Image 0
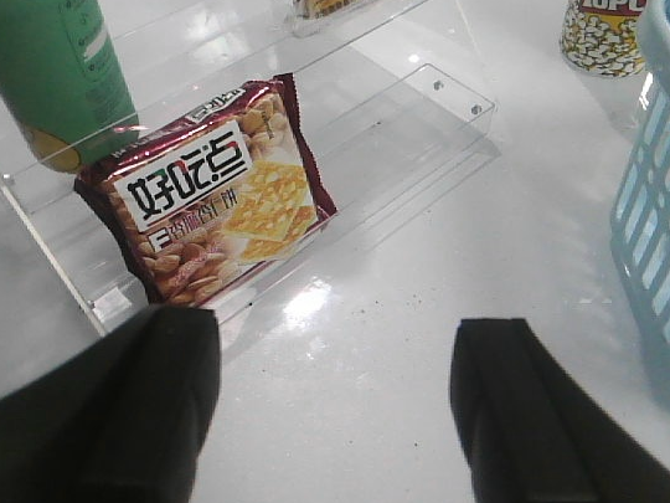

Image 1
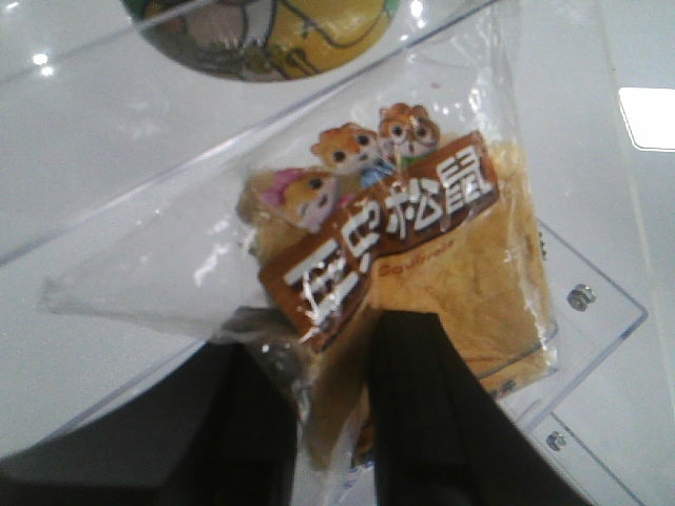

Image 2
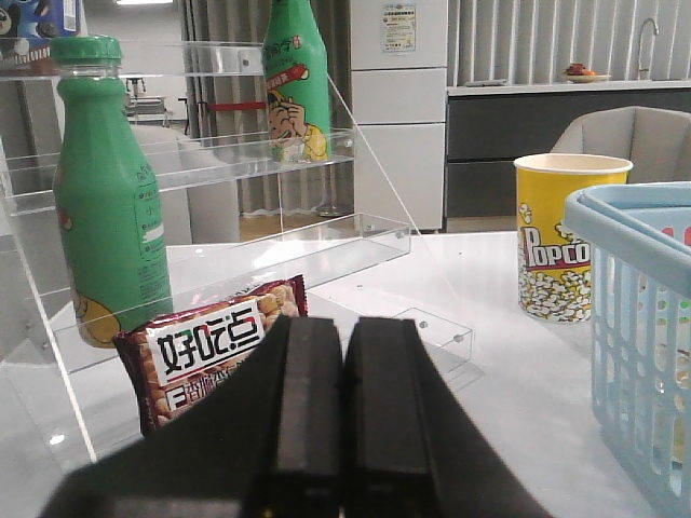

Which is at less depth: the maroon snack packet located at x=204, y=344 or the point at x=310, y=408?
the point at x=310, y=408

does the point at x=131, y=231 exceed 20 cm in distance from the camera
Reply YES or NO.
YES

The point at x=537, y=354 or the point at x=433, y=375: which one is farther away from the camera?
the point at x=537, y=354

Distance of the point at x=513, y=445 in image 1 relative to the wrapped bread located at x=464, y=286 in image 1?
5.3 cm

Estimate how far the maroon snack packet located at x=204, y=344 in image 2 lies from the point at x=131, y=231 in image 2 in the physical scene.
9.0 cm

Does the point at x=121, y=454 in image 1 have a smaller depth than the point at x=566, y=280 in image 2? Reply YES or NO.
YES

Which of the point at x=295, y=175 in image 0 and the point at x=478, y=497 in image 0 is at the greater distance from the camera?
the point at x=295, y=175 in image 0

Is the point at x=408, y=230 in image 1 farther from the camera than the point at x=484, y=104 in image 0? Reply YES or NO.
NO

